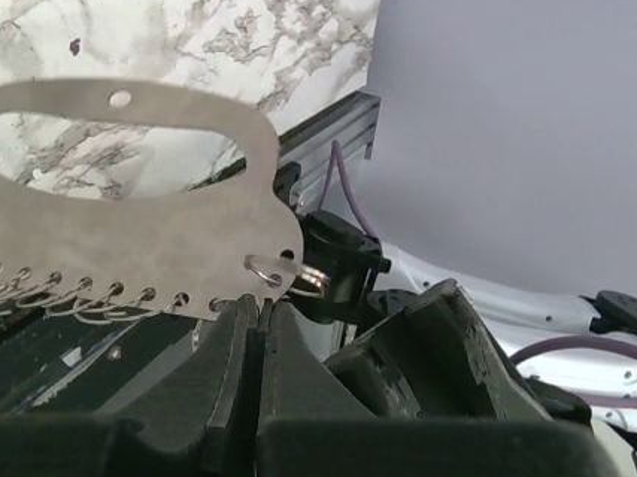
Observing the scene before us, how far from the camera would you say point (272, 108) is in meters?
0.557

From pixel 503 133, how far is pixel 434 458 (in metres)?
0.746

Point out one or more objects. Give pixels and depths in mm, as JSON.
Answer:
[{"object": "keys", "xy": [272, 272], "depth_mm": 163}]

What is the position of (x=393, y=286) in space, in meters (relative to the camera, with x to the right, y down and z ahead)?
(0.063, 0.041, 0.505)

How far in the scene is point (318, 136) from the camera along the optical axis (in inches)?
26.37

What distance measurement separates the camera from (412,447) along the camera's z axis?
33mm

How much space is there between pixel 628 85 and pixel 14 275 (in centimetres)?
66.2

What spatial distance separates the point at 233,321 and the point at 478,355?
9.4 cm

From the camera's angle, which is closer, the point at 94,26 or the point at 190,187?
the point at 94,26

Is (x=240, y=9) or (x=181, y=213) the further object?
(x=240, y=9)

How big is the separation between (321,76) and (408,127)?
196 millimetres

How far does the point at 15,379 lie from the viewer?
380 mm

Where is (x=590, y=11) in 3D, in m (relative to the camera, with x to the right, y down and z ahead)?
(0.286, -0.241, 0.628)

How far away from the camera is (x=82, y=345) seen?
1.414 feet

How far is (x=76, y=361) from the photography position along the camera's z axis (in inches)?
16.95

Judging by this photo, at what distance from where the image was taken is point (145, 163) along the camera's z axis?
16.48 inches

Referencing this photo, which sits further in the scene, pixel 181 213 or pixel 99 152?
pixel 99 152

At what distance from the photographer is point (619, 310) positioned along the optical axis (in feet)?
1.640
